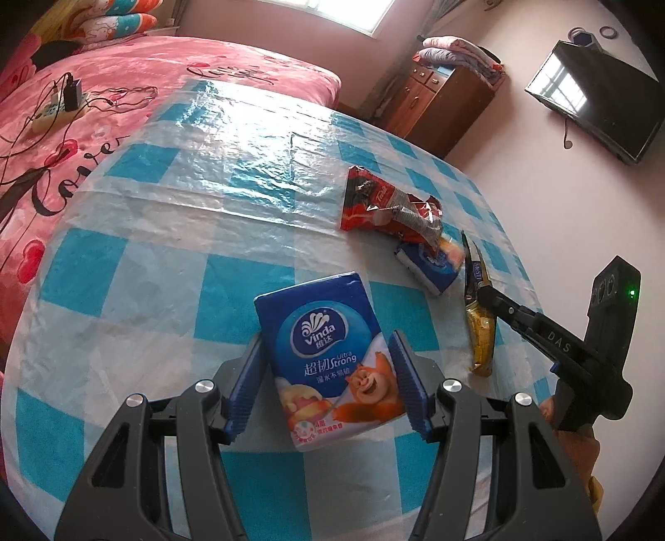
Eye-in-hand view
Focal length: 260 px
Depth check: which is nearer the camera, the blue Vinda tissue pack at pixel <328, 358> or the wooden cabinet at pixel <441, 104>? the blue Vinda tissue pack
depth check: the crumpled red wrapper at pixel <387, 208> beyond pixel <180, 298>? yes
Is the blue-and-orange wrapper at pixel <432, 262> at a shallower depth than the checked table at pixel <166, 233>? no
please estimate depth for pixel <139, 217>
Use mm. about 136 mm
